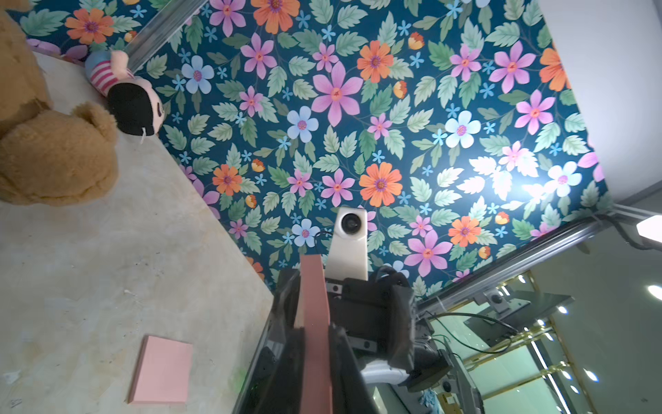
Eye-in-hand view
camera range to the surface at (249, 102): 63.6 centimetres
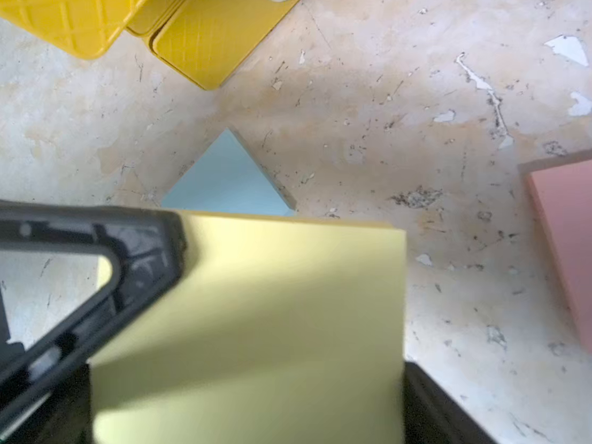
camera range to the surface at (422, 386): 9.1 centimetres
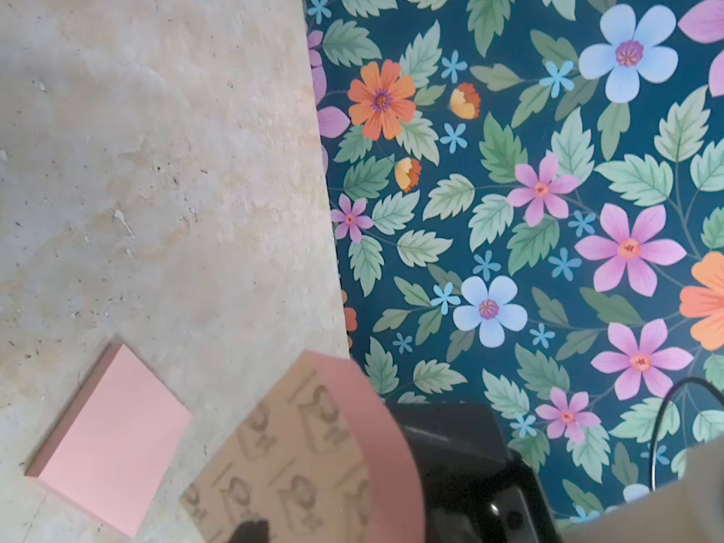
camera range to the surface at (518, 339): 61.1 centimetres
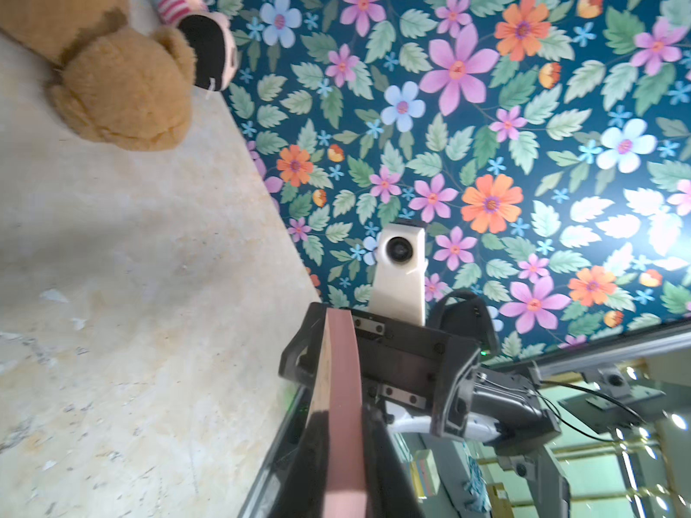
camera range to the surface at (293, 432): 46.8 centimetres
